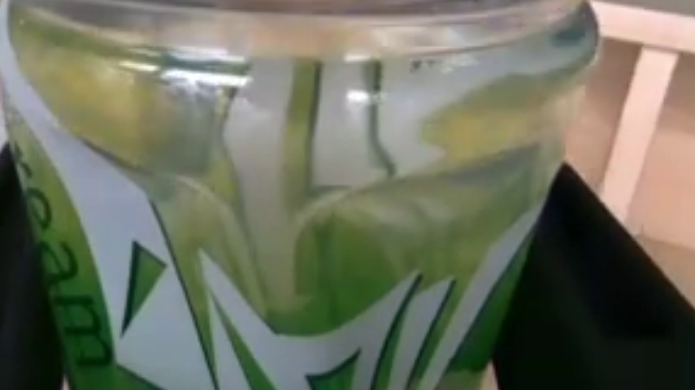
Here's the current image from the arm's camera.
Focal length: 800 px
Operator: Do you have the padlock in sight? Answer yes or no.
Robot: no
Operator: At which pixel can you see a bottle, and how far away, in inches? Write none for anything that's not in the picture.
Robot: <288, 59>, 3 inches
